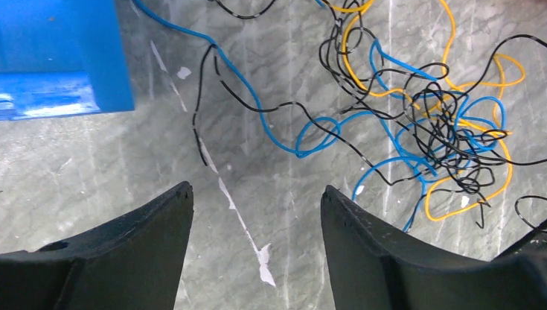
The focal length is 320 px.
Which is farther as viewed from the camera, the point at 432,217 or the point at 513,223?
the point at 513,223

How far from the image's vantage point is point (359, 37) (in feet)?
0.693

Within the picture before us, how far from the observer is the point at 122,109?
0.120 meters

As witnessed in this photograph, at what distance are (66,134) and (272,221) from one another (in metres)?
0.129

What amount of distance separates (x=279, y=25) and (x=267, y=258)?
0.150 m

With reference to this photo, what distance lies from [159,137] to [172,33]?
5.8 centimetres

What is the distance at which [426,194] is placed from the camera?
10.00 inches

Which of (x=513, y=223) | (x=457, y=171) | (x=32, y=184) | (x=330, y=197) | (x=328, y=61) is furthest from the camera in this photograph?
(x=513, y=223)

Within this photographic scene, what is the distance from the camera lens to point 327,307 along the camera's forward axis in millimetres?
240

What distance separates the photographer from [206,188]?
0.638 ft

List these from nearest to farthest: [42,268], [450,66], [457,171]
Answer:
[42,268] → [450,66] → [457,171]

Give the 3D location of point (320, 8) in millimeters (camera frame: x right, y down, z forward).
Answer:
(29, -91, 199)

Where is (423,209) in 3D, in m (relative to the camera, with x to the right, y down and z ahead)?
(0.119, 0.043, 0.256)

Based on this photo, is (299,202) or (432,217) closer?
(299,202)

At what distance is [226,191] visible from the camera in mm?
199

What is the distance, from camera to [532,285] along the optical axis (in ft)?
0.112

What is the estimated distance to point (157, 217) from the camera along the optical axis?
0.101m

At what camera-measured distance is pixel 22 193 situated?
16.2cm

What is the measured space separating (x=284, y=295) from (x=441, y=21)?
0.226 m

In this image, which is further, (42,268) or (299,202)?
(299,202)

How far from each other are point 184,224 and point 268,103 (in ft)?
0.315

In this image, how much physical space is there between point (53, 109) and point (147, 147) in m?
0.068

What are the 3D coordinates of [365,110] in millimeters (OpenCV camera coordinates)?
(64, -31, 222)
